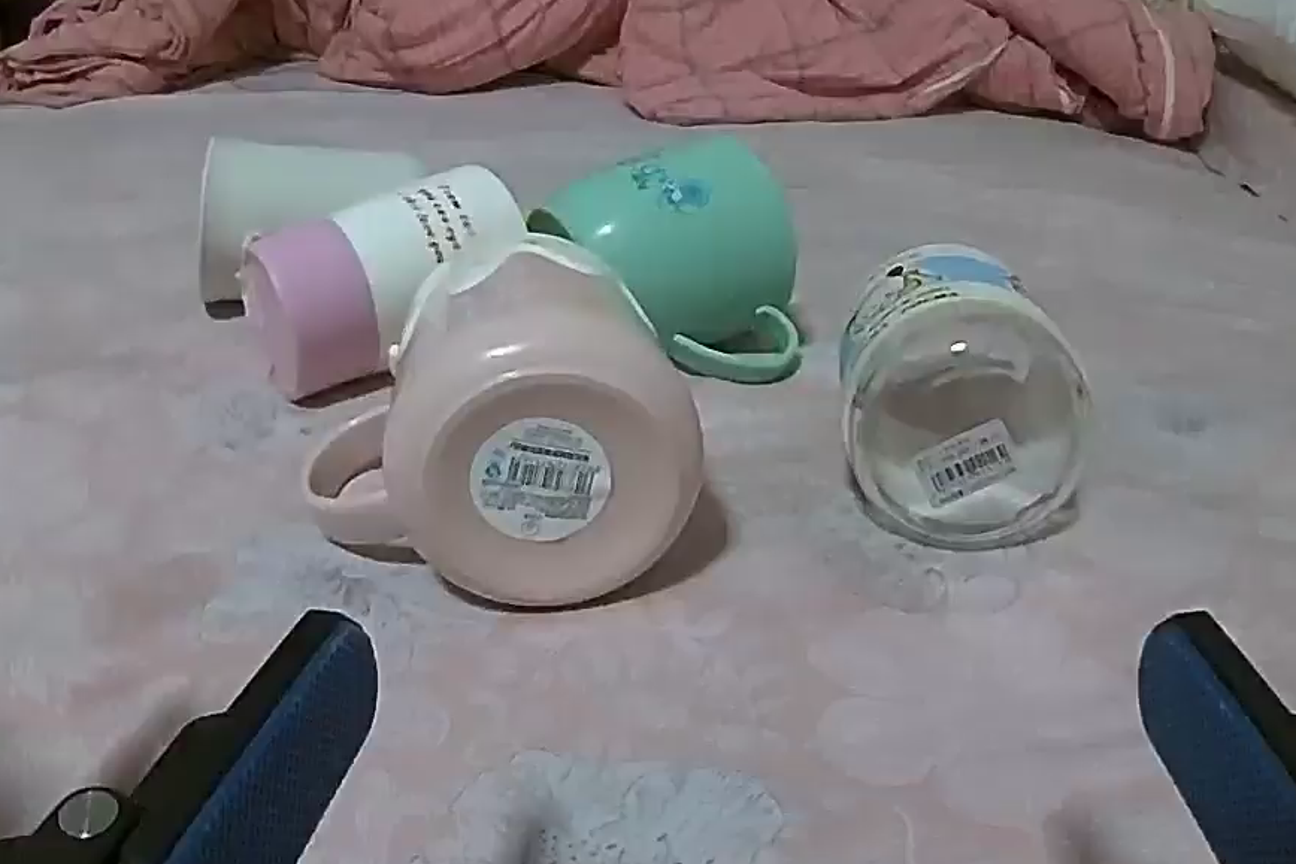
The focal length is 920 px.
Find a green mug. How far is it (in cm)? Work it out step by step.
Location: (689, 223)
Endpoints: (616, 165), (800, 336)
Apparent size = sqrt((800 - 616)**2 + (336 - 165)**2) = 251 px
True size ~ 10.7 cm
Distance = focal length * true size / apparent size = 920 * 10.7 / 251 = 39.2 cm
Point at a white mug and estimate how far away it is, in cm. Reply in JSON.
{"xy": [257, 188], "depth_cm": 36.7}
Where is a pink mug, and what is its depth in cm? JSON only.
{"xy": [532, 451], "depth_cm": 21.7}
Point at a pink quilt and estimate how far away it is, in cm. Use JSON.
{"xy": [723, 6], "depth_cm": 100.0}
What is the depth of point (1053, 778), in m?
0.190
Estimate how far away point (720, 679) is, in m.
0.216
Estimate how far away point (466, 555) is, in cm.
22.1
